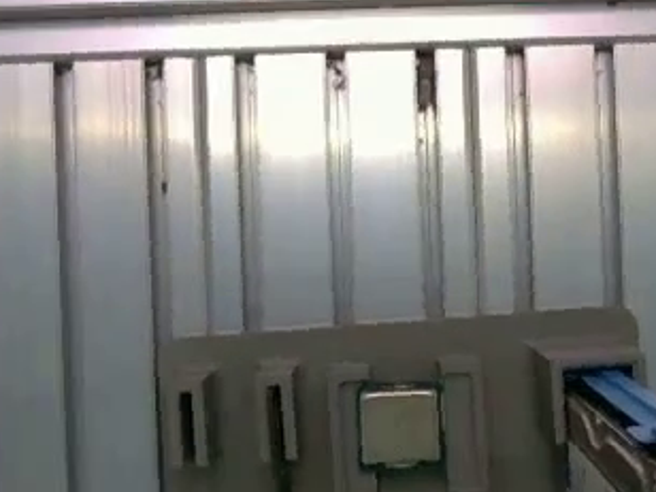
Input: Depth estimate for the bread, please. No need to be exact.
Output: I can't see the bread here.
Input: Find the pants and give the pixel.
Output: I can't spot any pants.
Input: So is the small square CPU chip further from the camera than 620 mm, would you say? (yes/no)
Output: No.
